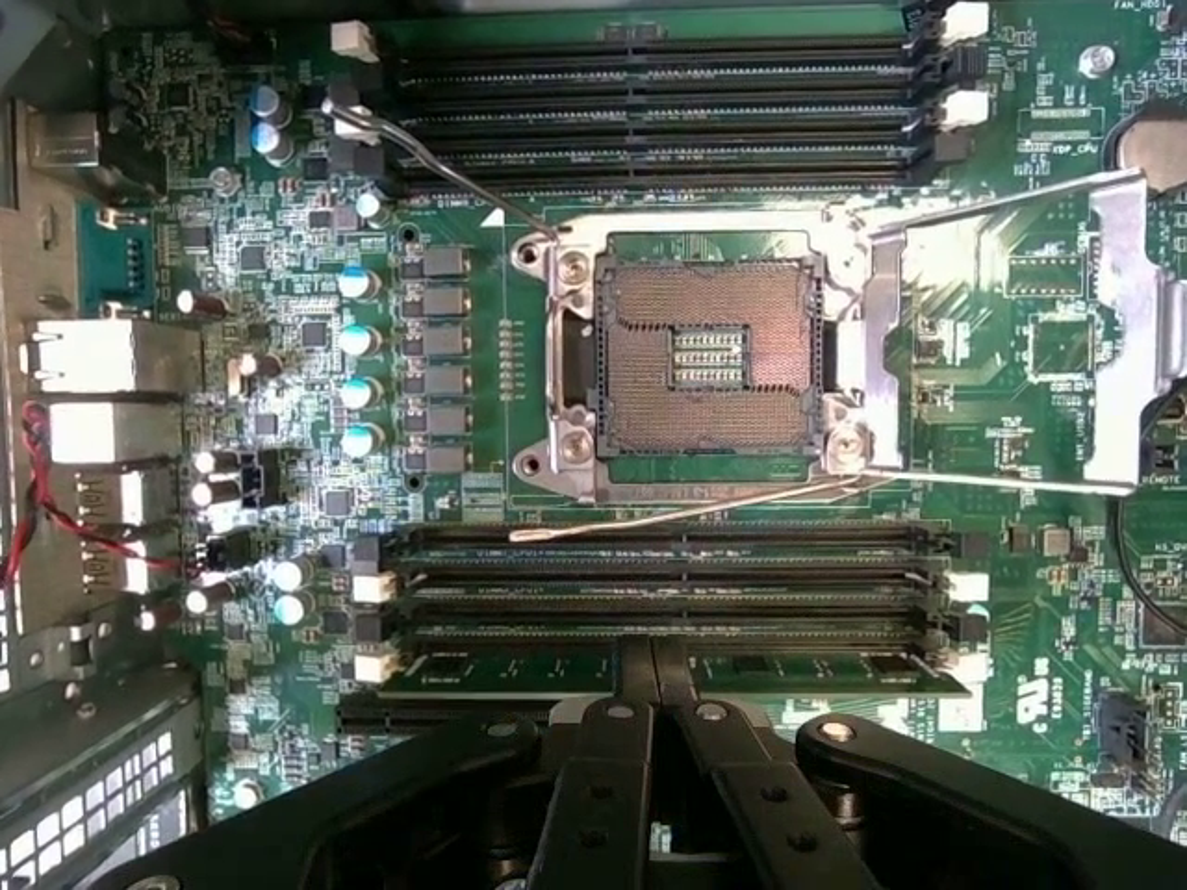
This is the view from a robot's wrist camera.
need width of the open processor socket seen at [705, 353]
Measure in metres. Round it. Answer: 0.06 m
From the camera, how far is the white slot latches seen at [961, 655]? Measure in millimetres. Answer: 178 mm
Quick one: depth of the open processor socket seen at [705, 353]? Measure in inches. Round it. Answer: 8 in
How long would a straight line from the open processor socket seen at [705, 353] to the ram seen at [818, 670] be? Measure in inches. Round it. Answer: 3 in
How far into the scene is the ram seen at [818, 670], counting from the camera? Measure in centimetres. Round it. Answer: 18 cm
